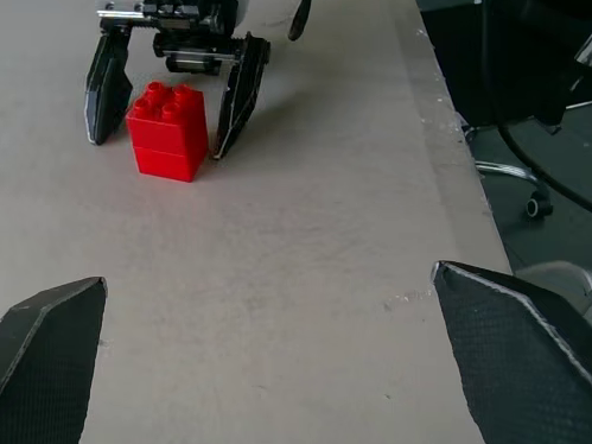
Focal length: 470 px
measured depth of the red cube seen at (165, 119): 236 millimeters.
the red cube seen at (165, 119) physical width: 43 millimeters.
